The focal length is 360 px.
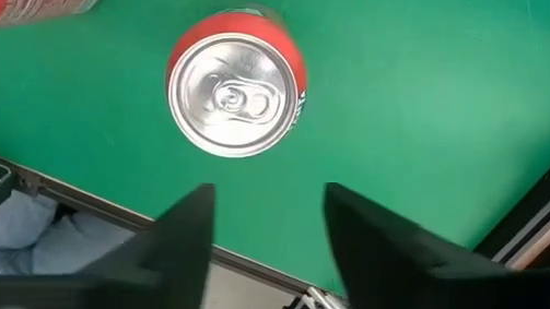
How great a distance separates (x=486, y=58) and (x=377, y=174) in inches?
4.52

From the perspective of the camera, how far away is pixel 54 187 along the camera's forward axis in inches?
12.13

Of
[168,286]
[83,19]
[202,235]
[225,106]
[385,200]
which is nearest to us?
[168,286]

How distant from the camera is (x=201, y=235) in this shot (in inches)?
3.27

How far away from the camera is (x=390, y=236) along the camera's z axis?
0.074 meters

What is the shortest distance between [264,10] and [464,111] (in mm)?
169

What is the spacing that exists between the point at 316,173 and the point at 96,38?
0.666ft

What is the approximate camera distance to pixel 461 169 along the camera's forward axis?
30.2 centimetres

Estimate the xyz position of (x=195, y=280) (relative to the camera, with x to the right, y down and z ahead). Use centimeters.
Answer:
(-1.8, 2.8, 8.0)

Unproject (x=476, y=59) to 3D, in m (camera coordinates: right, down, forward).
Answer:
(0.143, -0.068, 0.263)

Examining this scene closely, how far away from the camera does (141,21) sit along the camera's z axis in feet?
0.812

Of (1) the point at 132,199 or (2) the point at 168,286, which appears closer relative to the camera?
(2) the point at 168,286

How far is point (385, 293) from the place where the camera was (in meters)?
0.075

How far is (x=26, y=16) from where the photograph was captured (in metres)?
0.164

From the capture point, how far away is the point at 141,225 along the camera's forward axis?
324 mm

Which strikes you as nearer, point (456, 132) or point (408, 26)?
point (408, 26)

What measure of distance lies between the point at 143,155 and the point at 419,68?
0.228m

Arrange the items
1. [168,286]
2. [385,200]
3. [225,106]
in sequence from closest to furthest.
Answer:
[168,286]
[225,106]
[385,200]

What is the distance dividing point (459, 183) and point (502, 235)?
0.201 feet

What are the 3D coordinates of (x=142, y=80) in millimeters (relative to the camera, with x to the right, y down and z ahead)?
(-103, -58, 267)

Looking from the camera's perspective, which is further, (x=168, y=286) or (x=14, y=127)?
(x=14, y=127)

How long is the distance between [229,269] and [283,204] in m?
0.092

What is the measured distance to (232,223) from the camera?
12.90 inches
